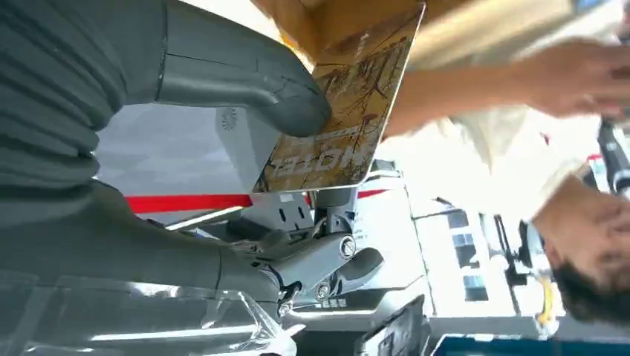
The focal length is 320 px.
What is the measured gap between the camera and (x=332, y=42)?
246 mm

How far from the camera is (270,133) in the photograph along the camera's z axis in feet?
4.075

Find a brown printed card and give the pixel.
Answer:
[342,104]
